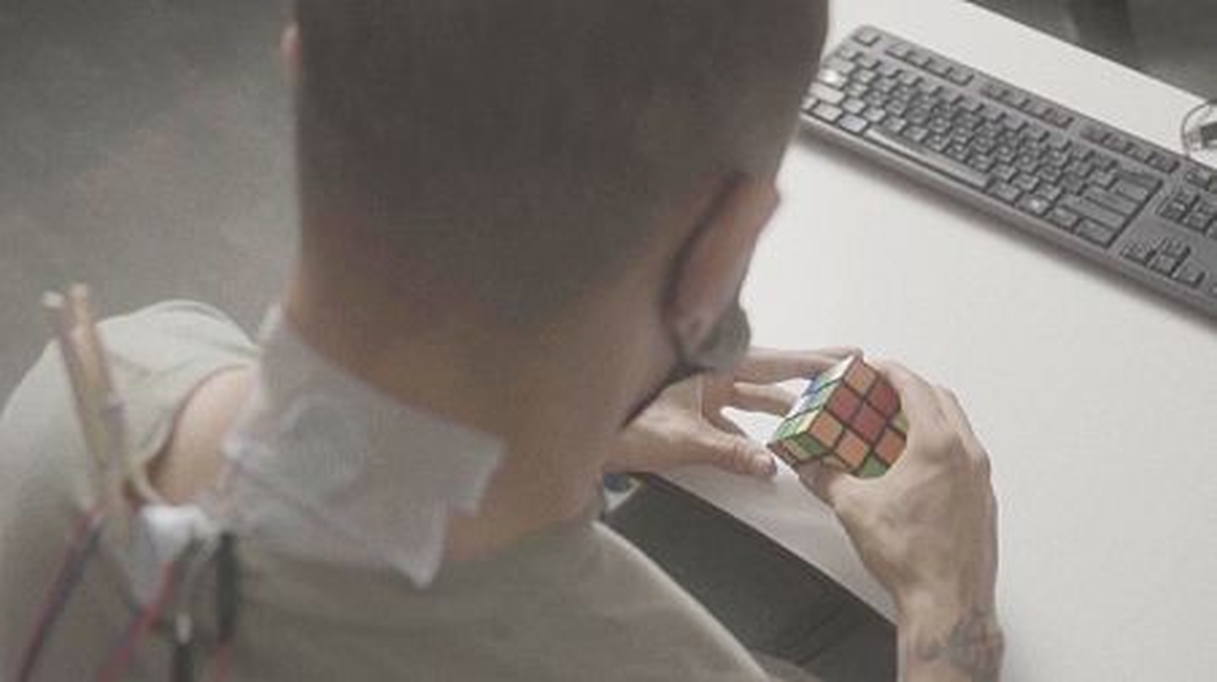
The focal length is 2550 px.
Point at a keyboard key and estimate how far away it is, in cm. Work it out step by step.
Location: (929, 157)
Opposite edges: (867, 130), (986, 184)
Span in pixels = sqrt((986 - 867)^2 + (184 - 130)^2) = 131 px
Actual span ≈ 8.0 cm
Distance = focal length * actual span / span in pixels = 2550 * 8.0 / 131 = 155.7 cm
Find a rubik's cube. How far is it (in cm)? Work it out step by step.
Location: (845, 421)
Opposite edges: (770, 443), (899, 408)
Span in pixels = sqrt((899 - 770)^2 + (443 - 408)^2) = 134 px
Actual span ≈ 7.2 cm
Distance = focal length * actual span / span in pixels = 2550 * 7.2 / 134 = 137.0 cm
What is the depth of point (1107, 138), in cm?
158.7
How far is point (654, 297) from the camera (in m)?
1.079
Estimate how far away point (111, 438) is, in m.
1.059
